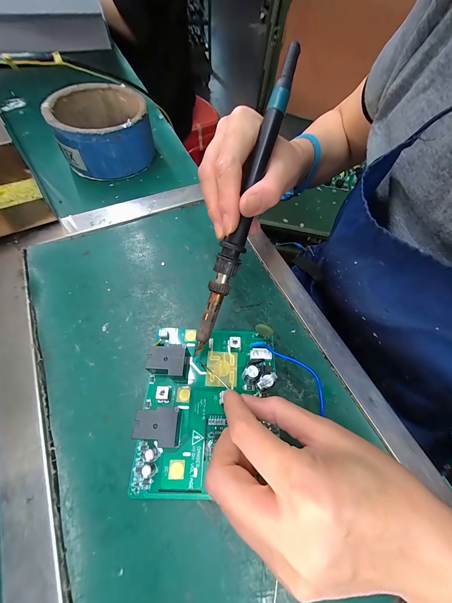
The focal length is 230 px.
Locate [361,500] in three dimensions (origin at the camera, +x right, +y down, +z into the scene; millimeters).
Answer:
(60, 88, 102)

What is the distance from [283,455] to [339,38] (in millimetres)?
1146

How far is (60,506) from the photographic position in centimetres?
16.2

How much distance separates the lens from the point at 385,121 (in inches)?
8.42

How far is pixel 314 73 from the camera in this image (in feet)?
2.575

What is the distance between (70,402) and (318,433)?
0.194m

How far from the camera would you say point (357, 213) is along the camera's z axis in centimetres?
15.1

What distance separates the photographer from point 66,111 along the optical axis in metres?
0.317

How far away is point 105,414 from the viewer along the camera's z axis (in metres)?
0.192

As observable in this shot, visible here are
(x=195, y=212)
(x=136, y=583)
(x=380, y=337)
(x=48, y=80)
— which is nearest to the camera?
(x=136, y=583)

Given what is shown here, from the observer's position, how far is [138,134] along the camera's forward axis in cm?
29.5

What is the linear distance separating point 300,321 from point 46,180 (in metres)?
0.377

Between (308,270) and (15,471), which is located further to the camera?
(308,270)

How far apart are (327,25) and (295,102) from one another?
0.188 metres

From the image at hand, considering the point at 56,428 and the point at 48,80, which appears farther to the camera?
the point at 48,80

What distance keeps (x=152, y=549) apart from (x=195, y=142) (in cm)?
121.6

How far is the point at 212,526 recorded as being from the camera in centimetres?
16.2

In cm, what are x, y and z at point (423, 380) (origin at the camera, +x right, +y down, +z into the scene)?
(17.4, 7.0, 20.3)

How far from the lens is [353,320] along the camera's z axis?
23.7 centimetres

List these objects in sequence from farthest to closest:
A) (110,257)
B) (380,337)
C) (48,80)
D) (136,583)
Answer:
(48,80) → (110,257) → (380,337) → (136,583)

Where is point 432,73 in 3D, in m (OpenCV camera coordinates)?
(0.147, -0.163, 0.165)

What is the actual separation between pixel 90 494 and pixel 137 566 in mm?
56
